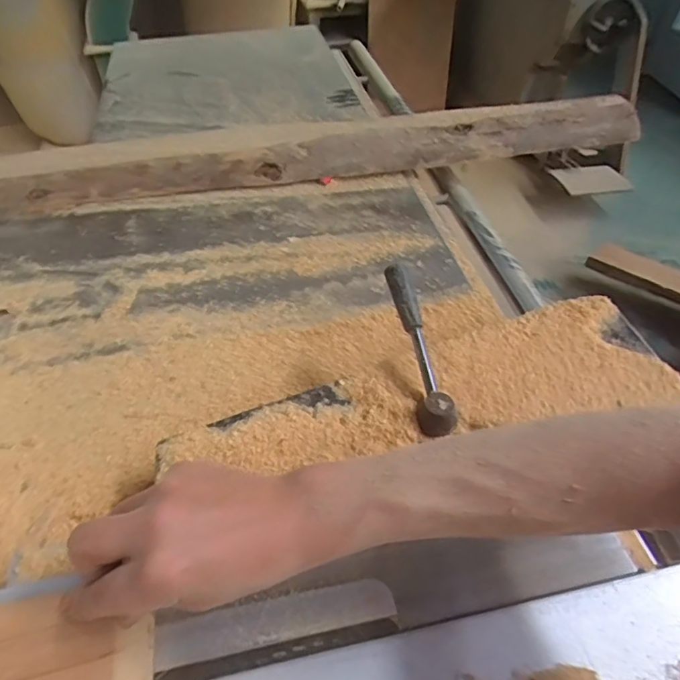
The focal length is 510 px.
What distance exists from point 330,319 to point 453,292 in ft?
0.519

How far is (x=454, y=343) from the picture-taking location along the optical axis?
0.496 meters

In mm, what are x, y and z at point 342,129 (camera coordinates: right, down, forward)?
(4, -358, 875)

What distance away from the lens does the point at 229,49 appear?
50.37 inches

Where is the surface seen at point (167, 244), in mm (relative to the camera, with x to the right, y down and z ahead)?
(-239, -133, 715)

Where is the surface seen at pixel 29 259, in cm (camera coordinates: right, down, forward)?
(-41.8, -10.9, 69.3)

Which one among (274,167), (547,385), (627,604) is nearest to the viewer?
(627,604)

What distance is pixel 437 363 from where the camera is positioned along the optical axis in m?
0.484

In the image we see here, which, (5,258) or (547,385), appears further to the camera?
(5,258)

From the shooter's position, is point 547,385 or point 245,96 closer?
point 547,385

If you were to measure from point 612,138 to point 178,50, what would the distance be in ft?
3.207

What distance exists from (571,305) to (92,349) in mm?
516

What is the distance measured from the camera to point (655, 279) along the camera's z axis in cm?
177.8

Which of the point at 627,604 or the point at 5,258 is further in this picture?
the point at 5,258

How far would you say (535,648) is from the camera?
0.373m

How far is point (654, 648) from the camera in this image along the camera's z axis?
0.372 m

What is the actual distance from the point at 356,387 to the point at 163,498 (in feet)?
0.693

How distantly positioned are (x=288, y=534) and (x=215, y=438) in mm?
152

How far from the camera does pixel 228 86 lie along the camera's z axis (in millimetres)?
1096

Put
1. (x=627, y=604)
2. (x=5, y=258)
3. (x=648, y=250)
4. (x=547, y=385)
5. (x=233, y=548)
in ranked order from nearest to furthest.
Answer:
(x=233, y=548) → (x=627, y=604) → (x=547, y=385) → (x=5, y=258) → (x=648, y=250)

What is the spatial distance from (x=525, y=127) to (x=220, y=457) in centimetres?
75.7

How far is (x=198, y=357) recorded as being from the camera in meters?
0.562

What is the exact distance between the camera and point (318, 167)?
32.67 inches
